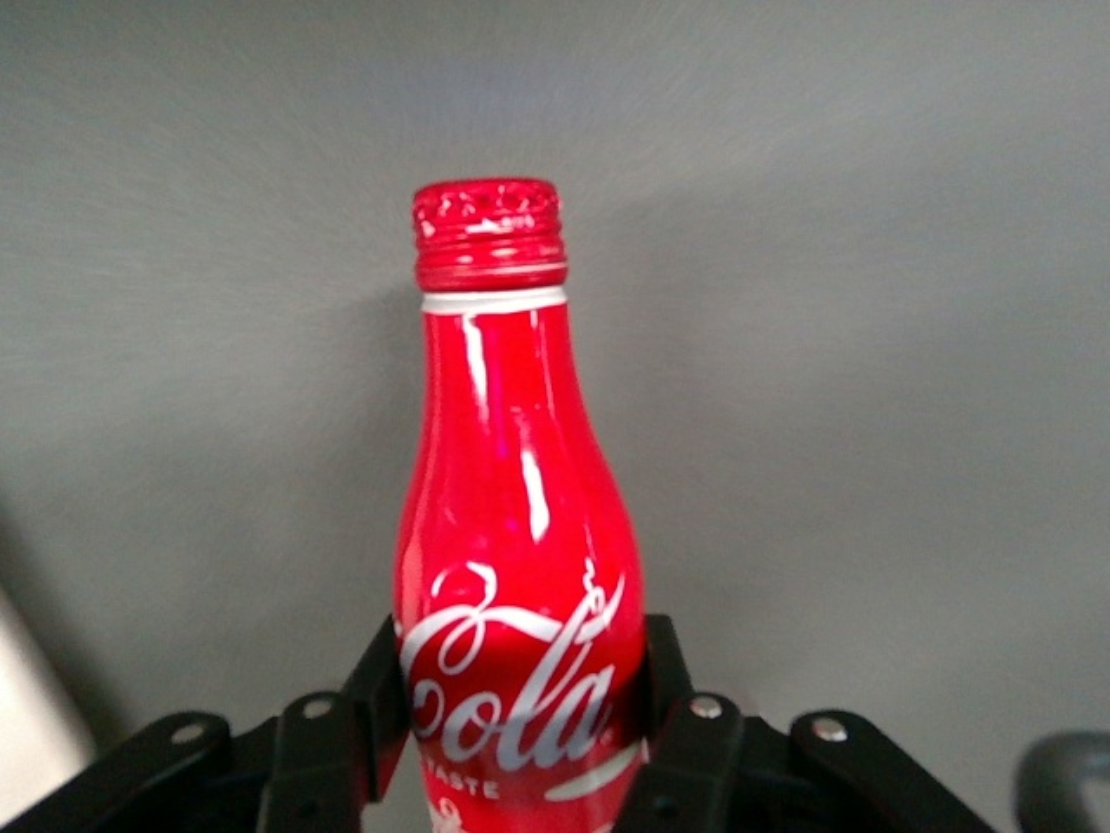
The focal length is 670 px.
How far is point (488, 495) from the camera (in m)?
0.114
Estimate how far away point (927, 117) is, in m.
0.210
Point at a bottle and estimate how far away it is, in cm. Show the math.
Position in the image: (517, 589)
Opposite edges: (406, 505), (623, 505)
Size in the image = 623 - 406 = 217 px
Physical size ~ 4.0 cm
Depth = focal length * physical size / size in the image = 670 * 4.0 / 217 = 12.4 cm
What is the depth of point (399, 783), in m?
0.235
